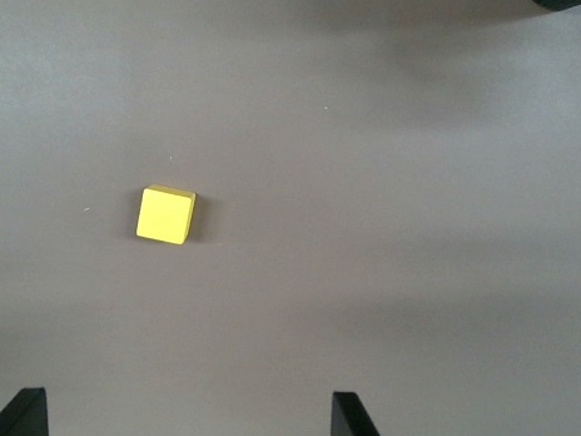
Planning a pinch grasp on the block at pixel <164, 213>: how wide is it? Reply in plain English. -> It's about 5.3 cm across.
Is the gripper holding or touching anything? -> No, the gripper doesn't appear to be holding or touching anything.
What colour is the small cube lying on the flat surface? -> The cube is bright yellow.
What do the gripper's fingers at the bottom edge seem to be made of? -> They look like they are made of dark plastic or coated metal.
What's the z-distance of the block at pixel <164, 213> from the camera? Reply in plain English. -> Somewhere near 49.0 cm.
